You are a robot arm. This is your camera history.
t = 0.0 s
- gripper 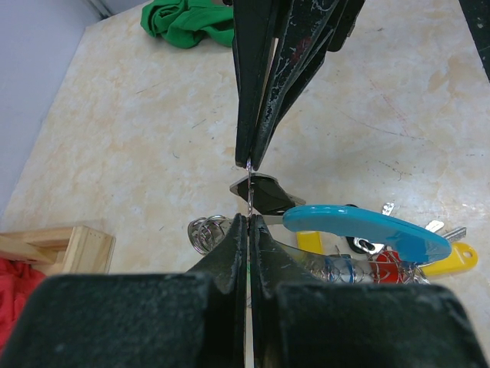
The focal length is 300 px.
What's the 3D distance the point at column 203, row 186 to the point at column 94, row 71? Roughly 0.416 m.
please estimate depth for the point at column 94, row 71 Looks like 0.605 m.
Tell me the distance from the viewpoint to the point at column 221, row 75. Looks like 0.446 m.
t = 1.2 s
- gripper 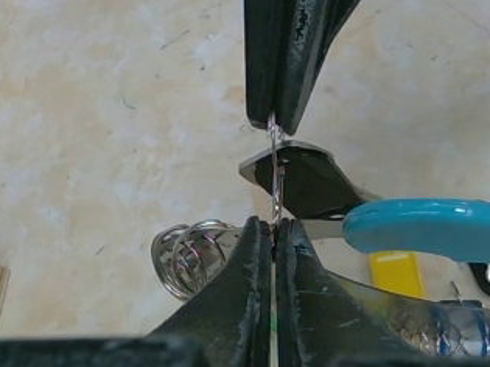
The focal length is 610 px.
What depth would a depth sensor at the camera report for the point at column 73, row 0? Approximately 0.491 m.
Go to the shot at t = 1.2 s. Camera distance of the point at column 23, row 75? It's about 0.479 m away.
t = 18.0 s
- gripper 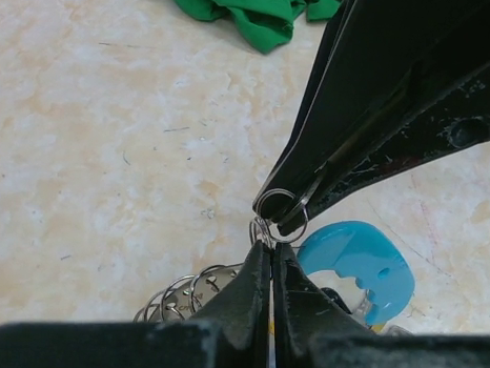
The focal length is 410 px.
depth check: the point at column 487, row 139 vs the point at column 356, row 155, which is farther I think the point at column 356, row 155.
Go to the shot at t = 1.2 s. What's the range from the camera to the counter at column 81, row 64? 0.454 m, roughly.
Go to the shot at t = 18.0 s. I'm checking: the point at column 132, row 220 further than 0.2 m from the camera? Yes.
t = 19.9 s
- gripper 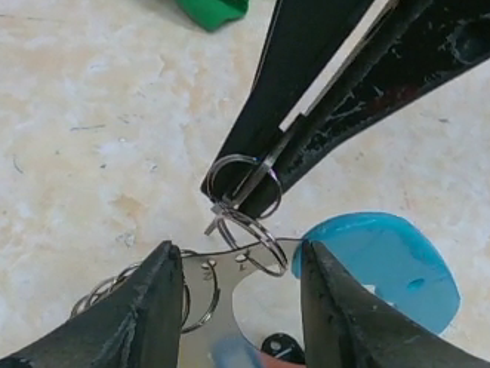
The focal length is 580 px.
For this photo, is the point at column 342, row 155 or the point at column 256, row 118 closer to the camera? The point at column 256, row 118, I think.
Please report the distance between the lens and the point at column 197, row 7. Roughly 0.478 m.
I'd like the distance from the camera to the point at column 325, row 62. 0.116 m from the camera.
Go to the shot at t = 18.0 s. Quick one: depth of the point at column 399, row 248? Maybe 0.321 m.
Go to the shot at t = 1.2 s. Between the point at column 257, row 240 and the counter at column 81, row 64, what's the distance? Straight line: 0.362 m.
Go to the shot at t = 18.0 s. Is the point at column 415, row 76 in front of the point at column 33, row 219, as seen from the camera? Yes.
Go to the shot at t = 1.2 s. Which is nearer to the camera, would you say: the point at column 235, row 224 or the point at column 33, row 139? The point at column 235, row 224 is nearer.
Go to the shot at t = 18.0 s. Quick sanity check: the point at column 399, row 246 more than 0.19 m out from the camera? Yes.
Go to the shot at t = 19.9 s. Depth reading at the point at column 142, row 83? Roughly 0.443 m from the viewpoint.
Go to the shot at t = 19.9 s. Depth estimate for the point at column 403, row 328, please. Its depth is about 0.092 m.
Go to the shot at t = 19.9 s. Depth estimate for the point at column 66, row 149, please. The camera is 0.398 m from the point at column 66, row 149.
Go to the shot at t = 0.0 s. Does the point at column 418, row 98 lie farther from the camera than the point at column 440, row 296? Yes.
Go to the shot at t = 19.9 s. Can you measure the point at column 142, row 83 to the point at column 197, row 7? Looks like 0.087 m.
